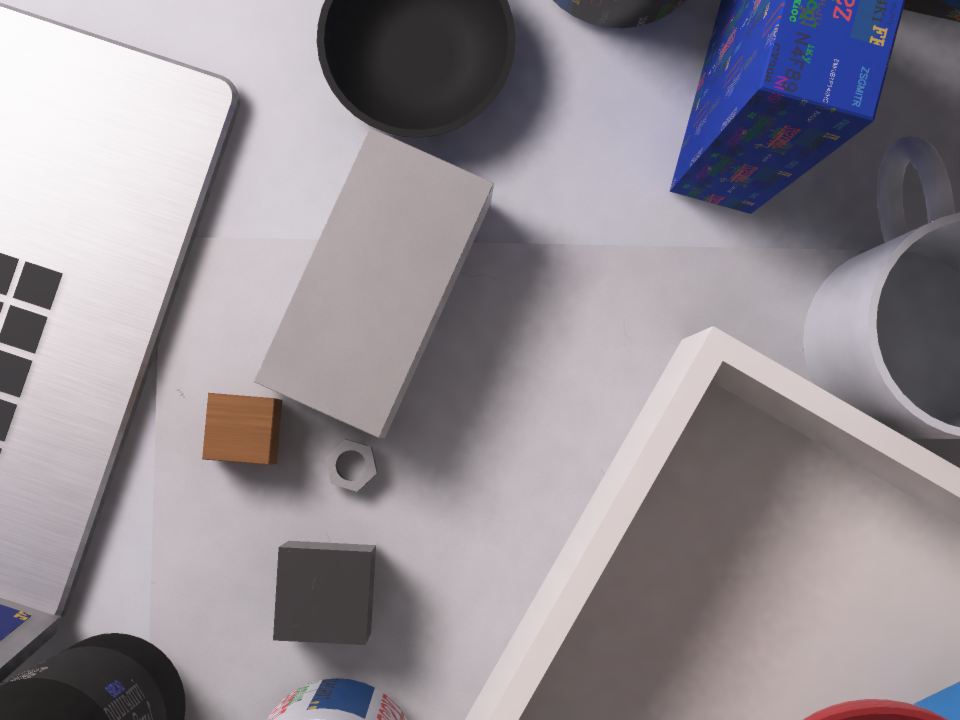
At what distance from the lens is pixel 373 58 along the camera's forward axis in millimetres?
623

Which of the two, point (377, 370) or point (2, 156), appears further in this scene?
point (2, 156)

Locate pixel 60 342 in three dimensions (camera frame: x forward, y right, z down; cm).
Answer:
(60.6, -17.3, -0.7)

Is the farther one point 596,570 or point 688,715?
point 688,715

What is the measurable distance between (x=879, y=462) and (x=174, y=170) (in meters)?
0.308

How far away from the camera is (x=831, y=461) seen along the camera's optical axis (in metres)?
0.617

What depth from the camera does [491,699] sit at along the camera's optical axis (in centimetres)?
56.3

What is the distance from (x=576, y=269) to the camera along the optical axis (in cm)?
62.3

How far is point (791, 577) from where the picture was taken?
61.4cm

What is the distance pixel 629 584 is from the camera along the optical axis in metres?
0.613

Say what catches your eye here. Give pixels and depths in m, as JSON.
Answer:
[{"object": "mug", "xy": [902, 309], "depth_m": 0.620}, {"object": "cube", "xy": [324, 592], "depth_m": 0.577}]

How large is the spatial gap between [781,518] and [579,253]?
0.140 meters

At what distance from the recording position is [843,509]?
61.6 cm

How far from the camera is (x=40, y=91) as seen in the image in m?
0.611

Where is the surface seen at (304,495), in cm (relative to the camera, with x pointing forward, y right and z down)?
(61.5, -7.3, 5.7)

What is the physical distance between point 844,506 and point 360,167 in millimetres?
245

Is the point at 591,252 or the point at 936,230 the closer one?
the point at 936,230

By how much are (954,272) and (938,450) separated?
0.075m
